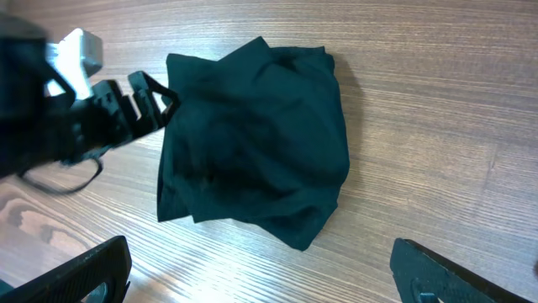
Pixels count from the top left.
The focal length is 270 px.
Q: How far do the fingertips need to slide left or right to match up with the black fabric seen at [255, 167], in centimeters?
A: left 1.8
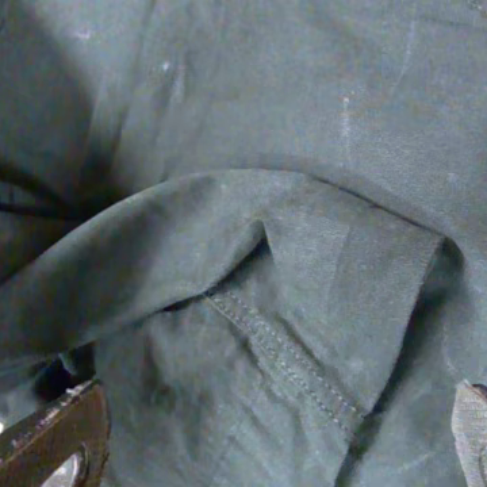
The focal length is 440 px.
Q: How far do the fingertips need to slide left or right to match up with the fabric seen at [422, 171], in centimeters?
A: right 5.1
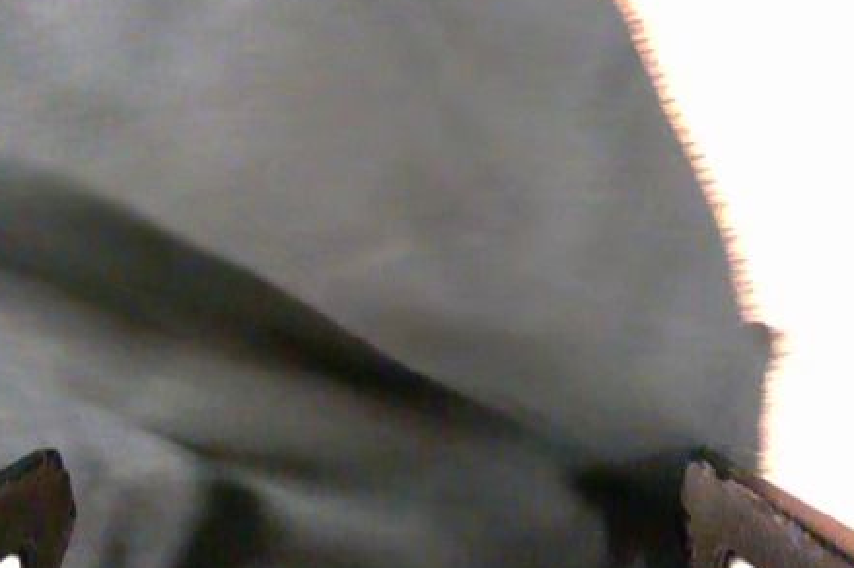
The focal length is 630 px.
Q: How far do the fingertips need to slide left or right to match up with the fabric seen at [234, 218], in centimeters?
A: left 3.0
